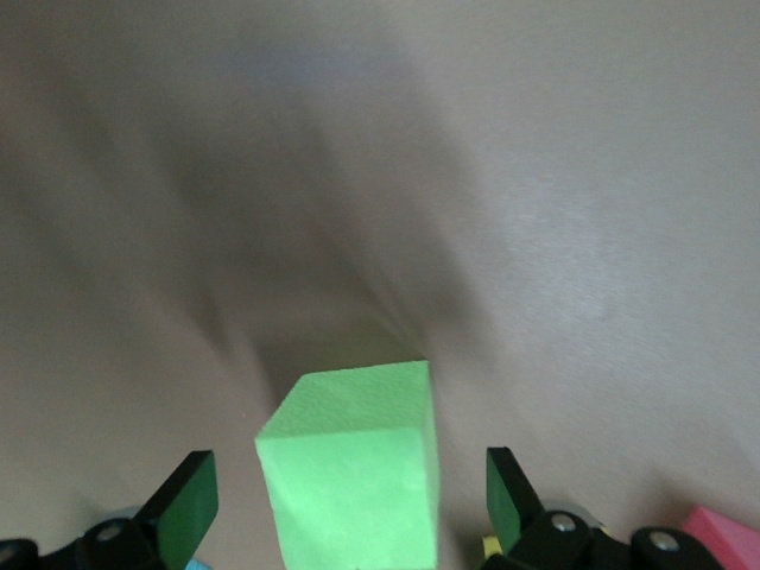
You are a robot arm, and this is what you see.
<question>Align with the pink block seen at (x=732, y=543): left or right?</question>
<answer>The pink block seen at (x=732, y=543)? right.</answer>
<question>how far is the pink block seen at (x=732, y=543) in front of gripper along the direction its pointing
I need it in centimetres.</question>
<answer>Roughly 1.8 centimetres.</answer>
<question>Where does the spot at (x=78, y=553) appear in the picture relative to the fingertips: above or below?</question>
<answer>In the picture, the spot at (x=78, y=553) is below the fingertips.</answer>
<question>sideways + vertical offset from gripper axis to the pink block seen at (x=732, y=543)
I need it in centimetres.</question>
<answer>You'd move 15.5 centimetres right and 4.9 centimetres down.</answer>
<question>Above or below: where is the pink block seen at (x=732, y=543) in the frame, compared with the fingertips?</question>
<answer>The pink block seen at (x=732, y=543) appears below the fingertips in the frame.</answer>
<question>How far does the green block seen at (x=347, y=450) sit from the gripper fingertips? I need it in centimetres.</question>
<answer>0.8 centimetres in a straight line.</answer>
